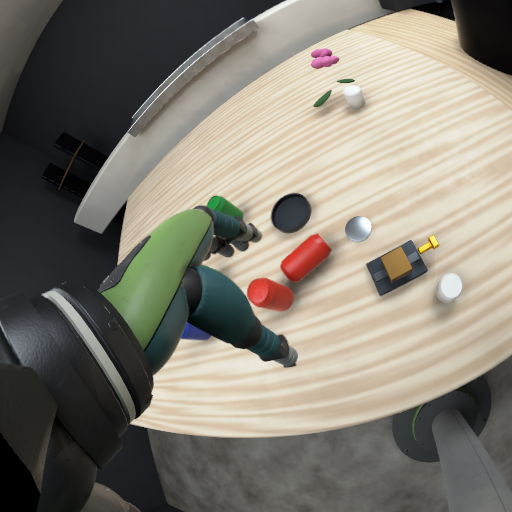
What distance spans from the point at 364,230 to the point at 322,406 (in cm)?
41.7

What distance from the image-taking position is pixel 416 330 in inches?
14.31

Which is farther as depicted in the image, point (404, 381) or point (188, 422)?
point (188, 422)

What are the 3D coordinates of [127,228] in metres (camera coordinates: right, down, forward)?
(-0.887, -0.190, 1.394)

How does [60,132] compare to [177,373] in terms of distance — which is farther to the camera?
[60,132]

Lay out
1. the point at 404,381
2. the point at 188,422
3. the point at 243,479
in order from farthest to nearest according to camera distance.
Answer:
the point at 243,479 → the point at 188,422 → the point at 404,381

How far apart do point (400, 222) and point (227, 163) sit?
2.368 ft

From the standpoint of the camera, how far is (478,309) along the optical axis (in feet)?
0.956

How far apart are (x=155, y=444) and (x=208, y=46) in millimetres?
3475

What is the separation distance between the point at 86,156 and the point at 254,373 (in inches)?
102.95

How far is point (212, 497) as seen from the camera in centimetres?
110.0

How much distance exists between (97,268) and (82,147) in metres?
1.418

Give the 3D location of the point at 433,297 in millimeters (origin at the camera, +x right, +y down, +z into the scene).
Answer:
(363, 85, 361)

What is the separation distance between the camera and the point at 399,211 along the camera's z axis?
456mm

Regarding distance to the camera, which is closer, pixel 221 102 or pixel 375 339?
pixel 375 339

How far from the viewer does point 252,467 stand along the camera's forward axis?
108.0 cm

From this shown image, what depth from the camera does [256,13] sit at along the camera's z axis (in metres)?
1.379

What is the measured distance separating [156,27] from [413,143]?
257.1cm

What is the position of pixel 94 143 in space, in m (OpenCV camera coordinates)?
(-2.102, -1.464, 2.188)

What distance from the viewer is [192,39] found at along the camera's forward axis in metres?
1.525

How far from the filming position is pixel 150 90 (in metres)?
1.902

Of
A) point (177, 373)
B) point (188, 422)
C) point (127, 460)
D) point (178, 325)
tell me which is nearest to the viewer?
point (178, 325)

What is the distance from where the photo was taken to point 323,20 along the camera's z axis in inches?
33.36
